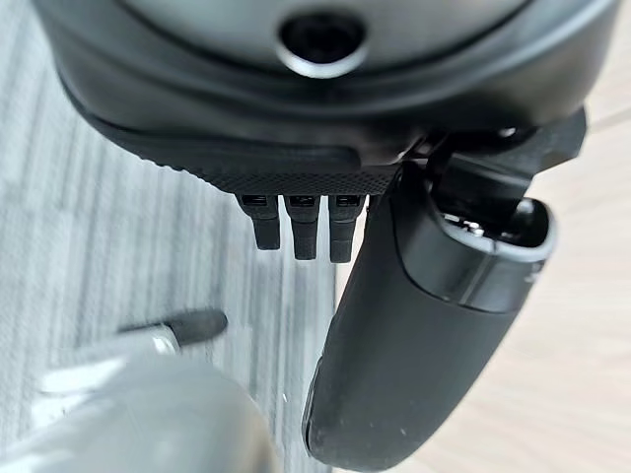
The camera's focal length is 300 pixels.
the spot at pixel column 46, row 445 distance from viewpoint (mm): 173
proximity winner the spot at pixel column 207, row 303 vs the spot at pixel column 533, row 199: spot at pixel column 533, row 199
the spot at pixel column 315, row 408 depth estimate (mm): 87
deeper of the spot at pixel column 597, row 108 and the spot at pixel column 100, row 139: spot at pixel column 100, row 139
